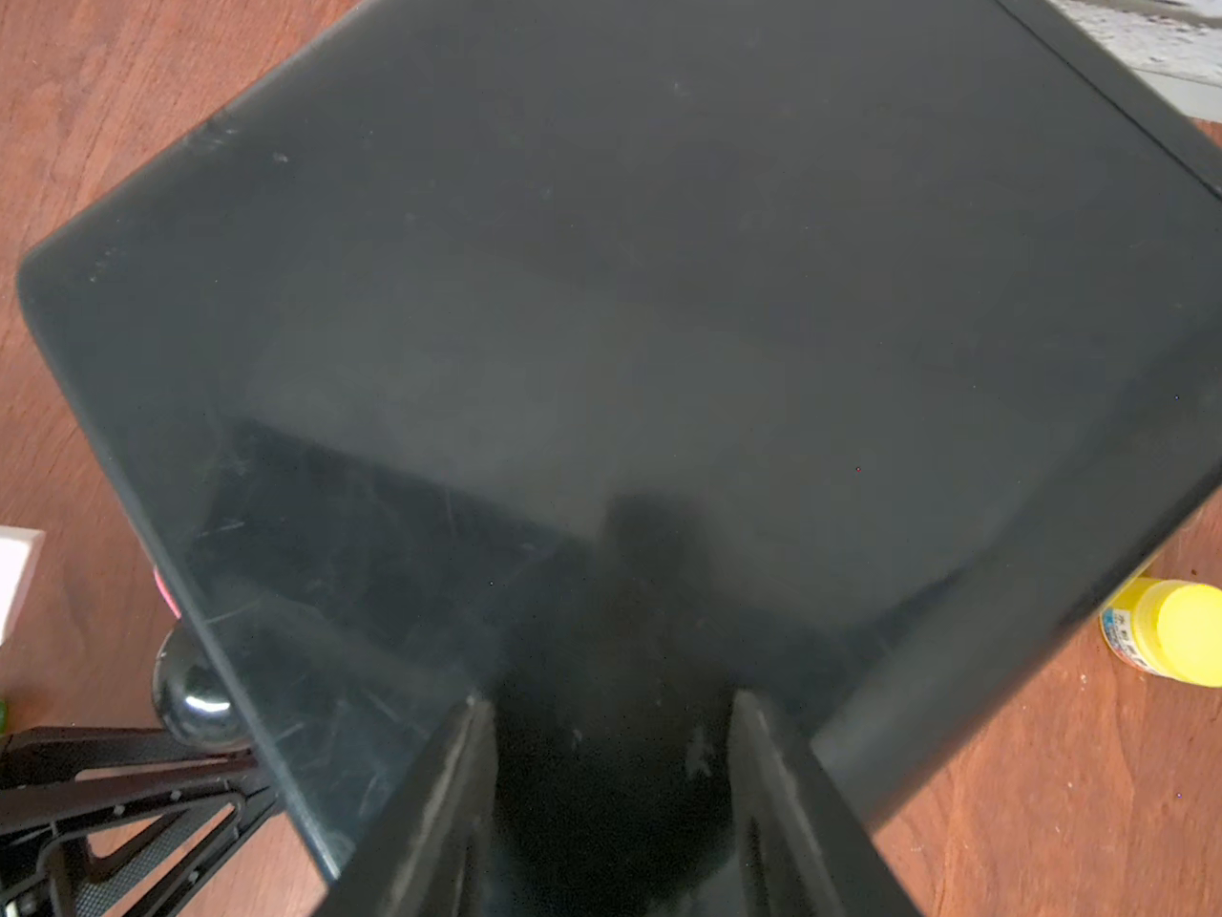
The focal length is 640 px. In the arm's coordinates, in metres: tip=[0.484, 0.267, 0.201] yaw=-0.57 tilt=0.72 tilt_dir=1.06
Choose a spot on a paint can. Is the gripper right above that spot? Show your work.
Paint can: pixel (1178, 632)
Going straight down, the gripper lands at: (625, 746)
Offset right in the picture ≈ 0.195 m
Offset up in the picture ≈ 0.004 m
Picture right, in the arm's axes = (cos(yaw), sin(yaw)) = (cos(-0.57), sin(-0.57)) = (0.842, -0.540)
Picture up, in the arm's axes = (-sin(yaw), cos(yaw)) = (0.540, 0.842)
Move = offset right × picture right + offset up × picture up = 0.195 × (0.842, -0.540) + 0.004 × (0.540, 0.842) = (0.166, -0.102) m
Goal = tip + move = (0.484, 0.267) + (0.166, -0.102) = (0.650, 0.165) m
Length of the move = √(0.166² + (-0.102)²) = 0.195 m
Lined up (within 0.02 m)? 0.195 ≥ 0.02, so no
